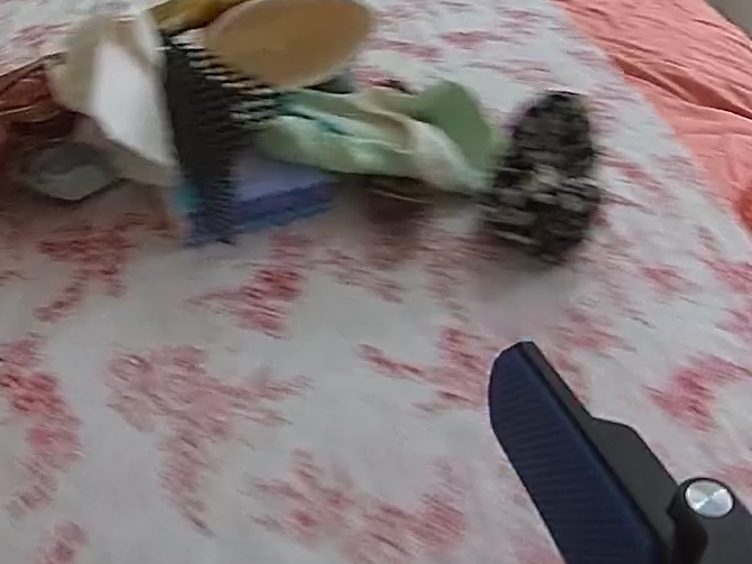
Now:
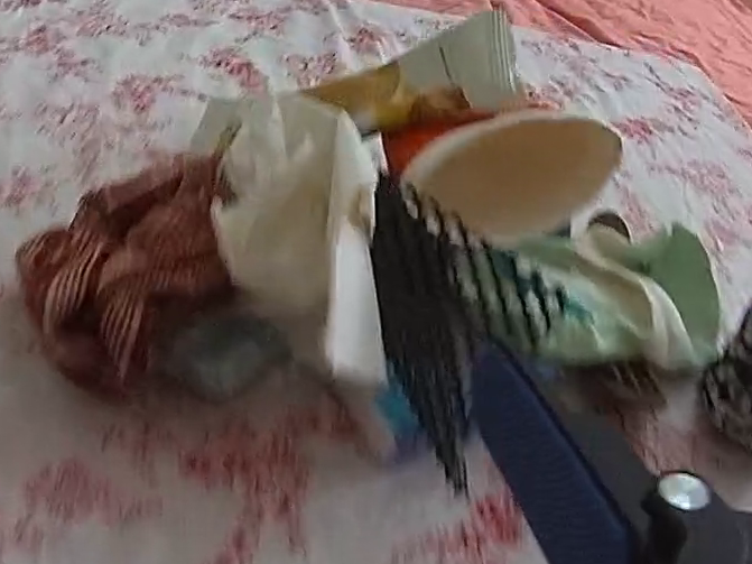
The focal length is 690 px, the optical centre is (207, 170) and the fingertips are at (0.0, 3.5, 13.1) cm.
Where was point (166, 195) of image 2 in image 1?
[30, 72]
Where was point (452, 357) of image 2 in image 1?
[228, 163]
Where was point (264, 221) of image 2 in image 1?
[77, 65]
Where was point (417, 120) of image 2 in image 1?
[210, 12]
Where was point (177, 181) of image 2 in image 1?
[40, 65]
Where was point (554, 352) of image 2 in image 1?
[312, 161]
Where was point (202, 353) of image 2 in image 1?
[53, 170]
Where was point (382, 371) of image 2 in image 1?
[173, 168]
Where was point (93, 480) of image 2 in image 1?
out of view
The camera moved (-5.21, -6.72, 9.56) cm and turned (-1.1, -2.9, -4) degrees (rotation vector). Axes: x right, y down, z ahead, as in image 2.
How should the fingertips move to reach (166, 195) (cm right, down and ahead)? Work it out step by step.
In image 1: (30, 72)
Lens distortion: small
Corrected for the turn = (30, 72) rotated by (1.1, 2.9, 4) degrees = (74, 49)
Parallax in y = 49 - 195 = -146 px
Pixels from centre = 49 - 170 = -121 px
Depth = (focal length × move down - pixels from centre × move ahead) / parallax = (690 × (-6.72) - (-121) × 9.56) / (-146) = (-4636.8 - (-1156.76)) / (-146) = -3480.04 / (-146) = 23.8 cm
Right of the camera = (x - centre x) × depth / focal length = (166 - 207) × 23.8 / 690 = -1.4 cm
Down from the camera = (y - centre y) × depth / focal length = (195 - 170) × 23.8 / 690 = 0.9 cm
Offset = (right, down, depth) - fingertips = (-1.4, 0.9, 23.8) - (0.0, 3.5, 13.1) = (-1.4, -2.6, 10.7) cm
Would the fingertips close on that exact spot? no
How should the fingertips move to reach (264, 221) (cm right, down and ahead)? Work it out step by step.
In image 1: (77, 65)
Lens distortion: small
Corrected for the turn = (77, 65) rotated by (1.1, 2.9, 4) degrees = (121, 45)
Parallax in y = 45 - 221 = -176 px
Pixels from centre = 45 - 170 = -125 px
Depth = (focal length × move down - pixels from centre × move ahead) / parallax = (690 × (-6.72) - (-125) × 9.56) / (-176) = (-4636.8 - (-1195)) / (-176) = -3441.8 / (-176) = 19.6 cm
Right of the camera = (x - centre x) × depth / focal length = (264 - 207) × 19.6 / 690 = 1.6 cm
Down from the camera = (y - centre y) × depth / focal length = (221 - 170) × 19.6 / 690 = 1.4 cm
Offset = (right, down, depth) - fingertips = (1.6, 1.4, 19.6) - (0.0, 3.5, 13.1) = (1.6, -2.1, 6.5) cm
Would the fingertips close on that exact spot? no
